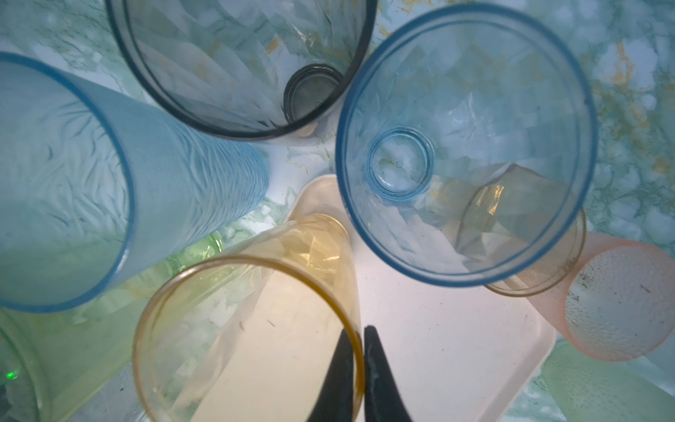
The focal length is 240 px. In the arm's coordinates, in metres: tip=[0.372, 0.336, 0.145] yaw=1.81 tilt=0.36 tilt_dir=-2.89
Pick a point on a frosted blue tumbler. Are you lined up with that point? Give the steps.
Frosted blue tumbler: at (81, 208)
Spot straight below the gripper: (354, 246)
Error right in the picture ≈ -0.149 m
Error up in the picture ≈ 0.044 m
Picture right, in the arm's axes = (cos(yaw), sin(yaw)) = (cos(1.81), sin(1.81)) = (-0.237, 0.972)
Picture up, in the arm's axes = (-sin(yaw), cos(yaw)) = (-0.972, -0.237)
Move = error right × picture right + error up × picture up = -0.149 × (-0.237, 0.972) + 0.044 × (-0.972, -0.237) = (-0.007, -0.155) m
Target = tip + move = (0.372, 0.336) + (-0.007, -0.155) = (0.365, 0.181) m
Length of the move = √((-0.007)² + (-0.155)²) = 0.155 m
Lined up (within 0.02 m)? 0.155 ≥ 0.02, so no
